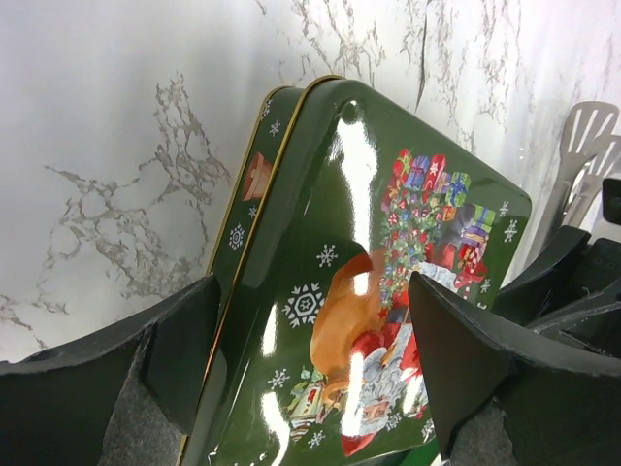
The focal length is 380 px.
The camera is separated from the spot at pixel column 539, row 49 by 31.7 centimeters.
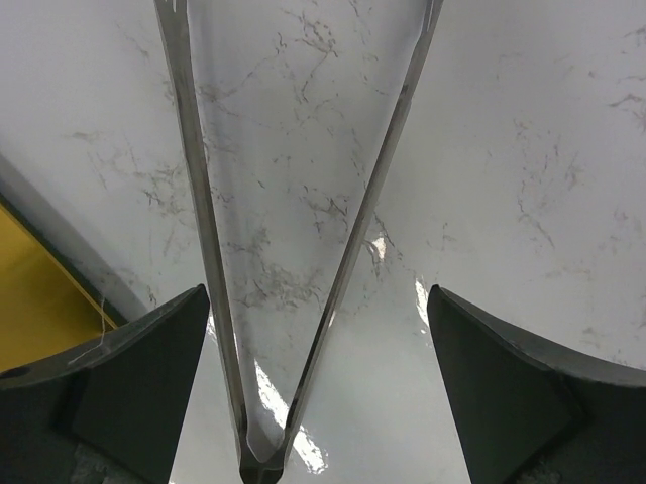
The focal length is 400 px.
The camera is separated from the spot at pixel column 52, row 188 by 19.1 centimeters.
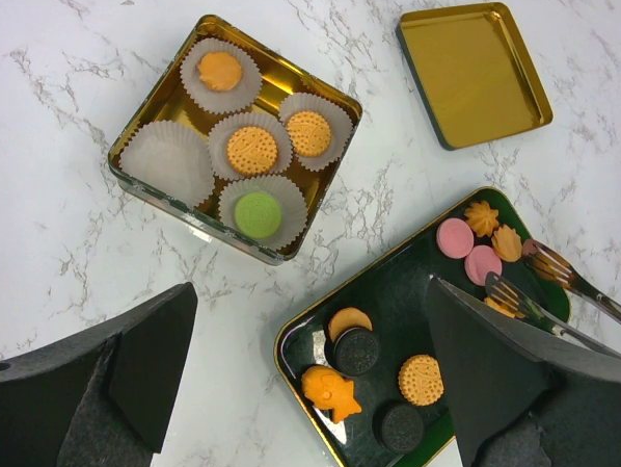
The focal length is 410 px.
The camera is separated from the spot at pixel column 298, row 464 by 36.0 centimeters.
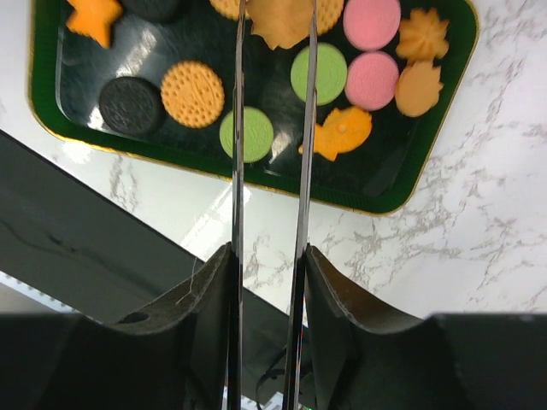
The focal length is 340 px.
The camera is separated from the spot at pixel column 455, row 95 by 29.0 centimeters.
